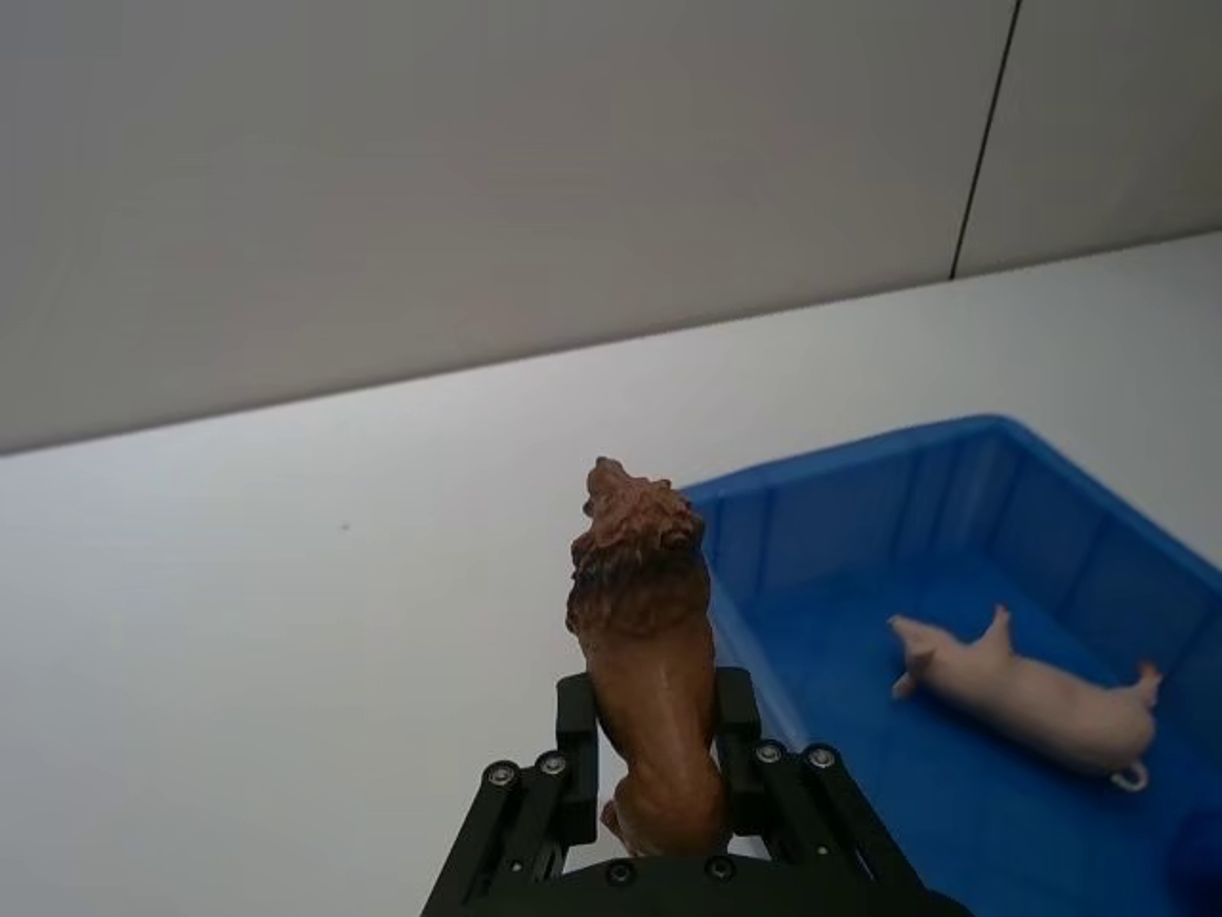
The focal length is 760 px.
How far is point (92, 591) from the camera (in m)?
0.34
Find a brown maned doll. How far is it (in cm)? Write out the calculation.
Location: (640, 640)
Edges: (586, 661), (713, 652)
Span in the image = sqrt((713 - 586)^2 + (661 - 652)^2) = 127 px
Physical span ≈ 2.9 cm
Depth = focal length * physical span / span in the image = 760 * 2.9 / 127 = 17.4 cm
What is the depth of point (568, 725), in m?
0.16
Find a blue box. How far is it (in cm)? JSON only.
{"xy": [850, 493], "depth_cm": 31.7}
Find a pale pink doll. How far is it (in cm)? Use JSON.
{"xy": [1032, 694], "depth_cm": 26.1}
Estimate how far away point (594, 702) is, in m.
0.17
